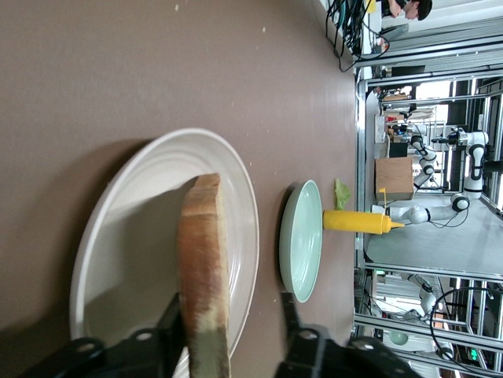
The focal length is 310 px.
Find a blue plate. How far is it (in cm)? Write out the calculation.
Pixel: (301, 231)
Opposite edges: (300, 186), (300, 302)
Span in the image = 302 - 186 = 116 px
True span ≈ 19.4 cm
Distance from the camera = focal length * true span / span in the image = 310 * 19.4 / 116 = 51.8 cm
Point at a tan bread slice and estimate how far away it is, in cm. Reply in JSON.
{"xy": [201, 242], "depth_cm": 12.7}
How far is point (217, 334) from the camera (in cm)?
12.9
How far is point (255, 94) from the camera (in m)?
0.371
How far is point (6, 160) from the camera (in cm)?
13.3
